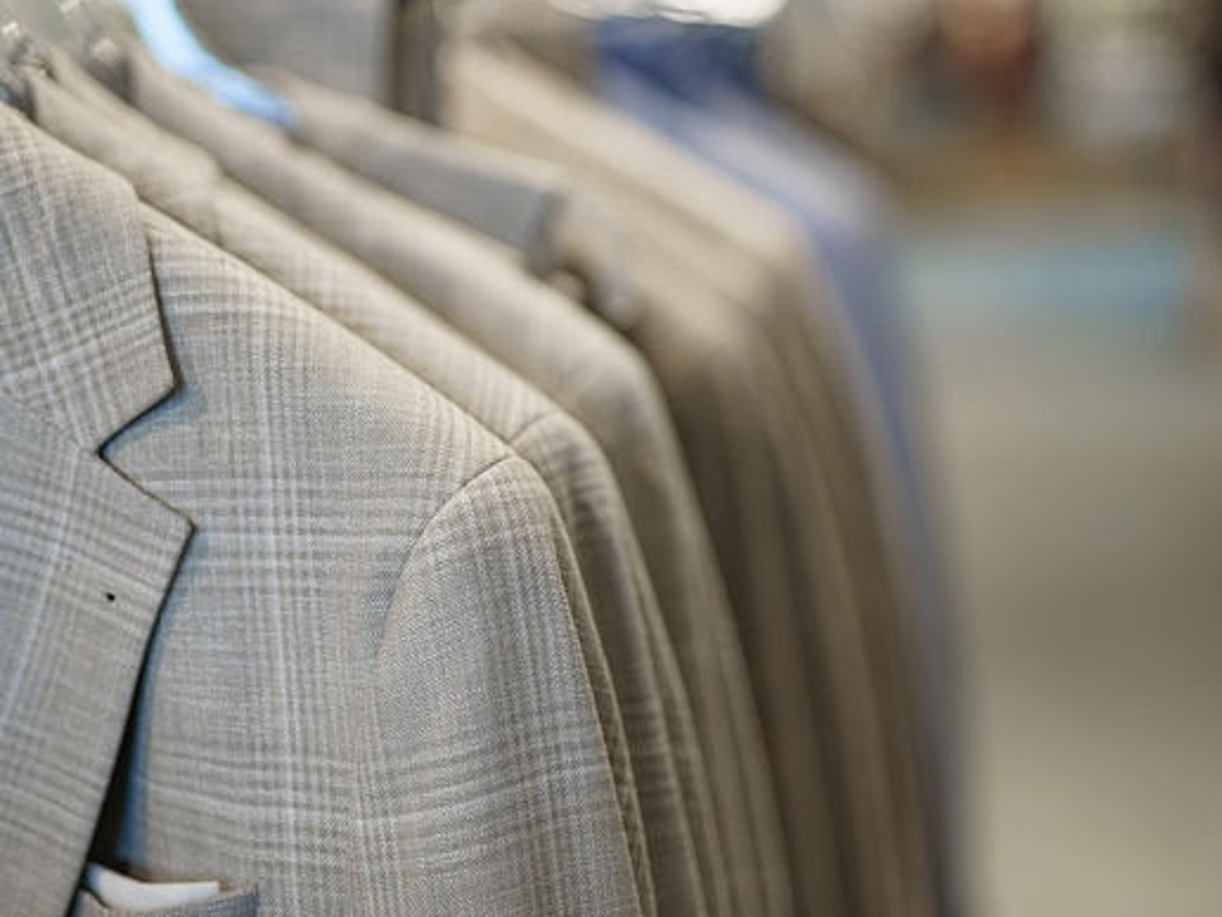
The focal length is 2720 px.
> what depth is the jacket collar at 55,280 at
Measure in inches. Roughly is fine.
Around 49 in.
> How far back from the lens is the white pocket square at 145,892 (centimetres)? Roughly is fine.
129 cm, roughly.
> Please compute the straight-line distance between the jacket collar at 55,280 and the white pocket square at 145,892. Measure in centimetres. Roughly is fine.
~29 cm
